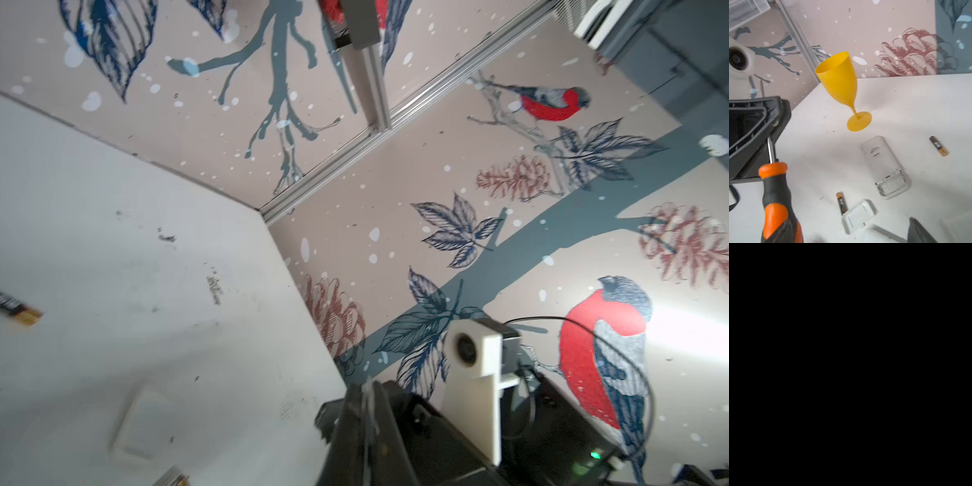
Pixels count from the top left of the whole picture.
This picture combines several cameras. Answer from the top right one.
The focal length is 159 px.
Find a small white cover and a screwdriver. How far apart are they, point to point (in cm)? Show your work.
Small white cover: pixel (859, 215), depth ≈ 27.5 cm
Screwdriver: pixel (774, 193), depth ≈ 10.9 cm
Gap in the image plane ≈ 11.4 cm
Depth gap = 27.5 − 10.9 = 16.6 cm
Distance = √(gap in the image plane² + depth gap²) = √(11.4² + 16.6²) = 20.1 cm
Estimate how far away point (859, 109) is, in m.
0.484
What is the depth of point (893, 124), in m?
0.385
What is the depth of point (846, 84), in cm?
34.3
